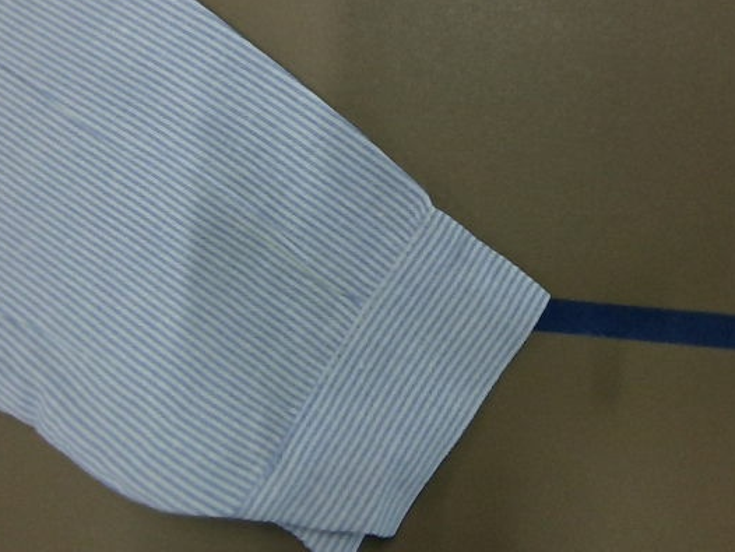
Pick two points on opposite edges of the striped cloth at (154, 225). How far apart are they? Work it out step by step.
Real size ≈ 13.5 cm
Opposite edges: (24, 421), (266, 57)
Size in the image = √((266 − 24)² + (421 − 57)²) = 437 px
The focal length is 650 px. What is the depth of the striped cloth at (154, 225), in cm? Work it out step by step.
Distance from the camera = focal length × real size ÷ size in the image = 650 × 13.5 ÷ 437 = 20.1 cm
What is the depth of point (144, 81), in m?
0.20
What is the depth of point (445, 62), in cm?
19.5
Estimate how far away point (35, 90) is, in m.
0.20
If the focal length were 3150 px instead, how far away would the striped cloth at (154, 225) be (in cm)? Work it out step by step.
Distance from the camera = focal length × real size ÷ size in the image = 3150 × 13.5 ÷ 437 = 97.3 cm
